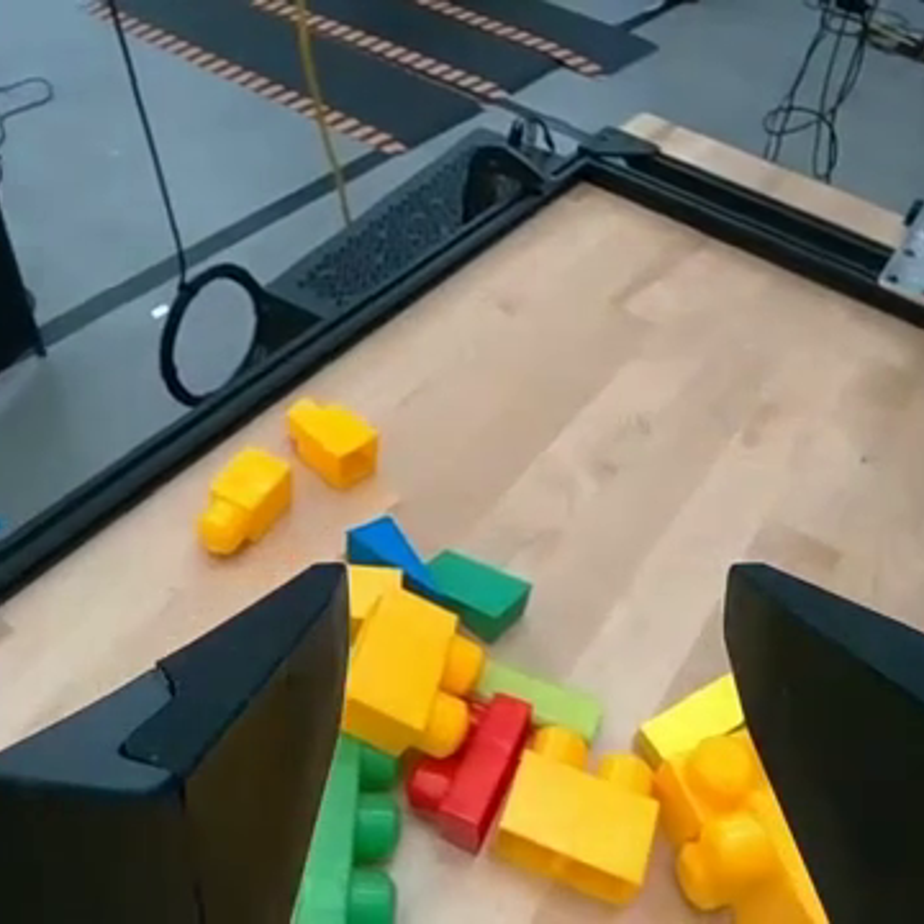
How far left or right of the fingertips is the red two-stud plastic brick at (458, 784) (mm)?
12 mm to the left.
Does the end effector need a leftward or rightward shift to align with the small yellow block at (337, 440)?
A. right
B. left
B.
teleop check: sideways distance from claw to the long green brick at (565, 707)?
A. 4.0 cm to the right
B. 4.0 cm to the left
A.
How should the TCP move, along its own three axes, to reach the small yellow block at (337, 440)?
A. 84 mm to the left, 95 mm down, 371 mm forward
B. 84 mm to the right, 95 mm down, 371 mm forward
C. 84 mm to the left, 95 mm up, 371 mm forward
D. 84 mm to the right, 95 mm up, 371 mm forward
A.
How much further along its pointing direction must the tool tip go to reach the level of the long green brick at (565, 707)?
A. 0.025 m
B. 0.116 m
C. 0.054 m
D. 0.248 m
D.
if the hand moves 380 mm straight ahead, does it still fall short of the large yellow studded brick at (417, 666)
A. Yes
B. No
B.
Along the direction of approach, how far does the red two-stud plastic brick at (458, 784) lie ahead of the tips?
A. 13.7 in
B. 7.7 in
B.
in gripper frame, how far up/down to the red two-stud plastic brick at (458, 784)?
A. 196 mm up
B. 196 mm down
B.
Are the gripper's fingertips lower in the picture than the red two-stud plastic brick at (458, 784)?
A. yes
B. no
B.
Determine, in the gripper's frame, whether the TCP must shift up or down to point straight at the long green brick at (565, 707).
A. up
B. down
B.
